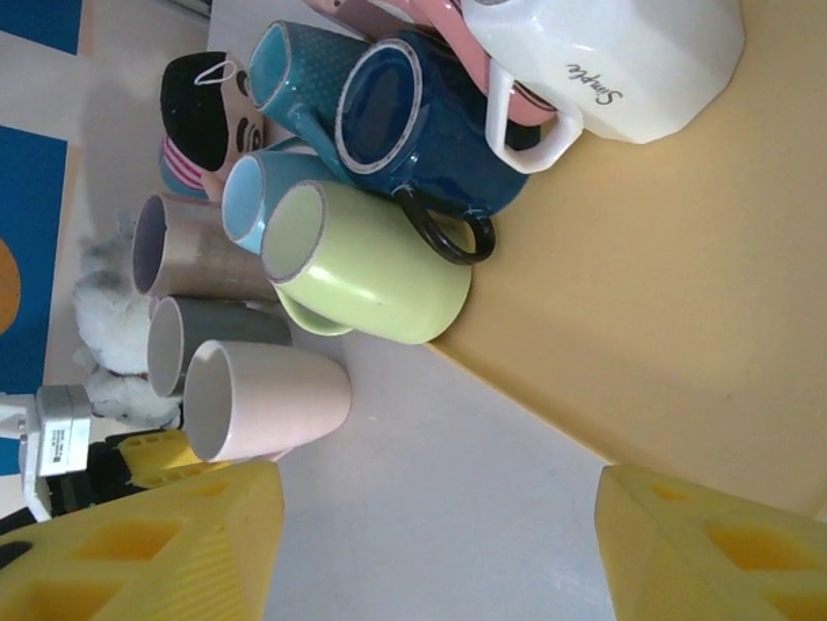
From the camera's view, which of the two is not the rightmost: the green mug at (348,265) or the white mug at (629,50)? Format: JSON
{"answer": "the green mug"}
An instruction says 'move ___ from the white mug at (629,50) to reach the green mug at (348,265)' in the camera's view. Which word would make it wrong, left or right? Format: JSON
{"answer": "right"}
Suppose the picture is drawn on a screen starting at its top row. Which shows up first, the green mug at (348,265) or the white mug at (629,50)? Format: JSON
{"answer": "the white mug"}
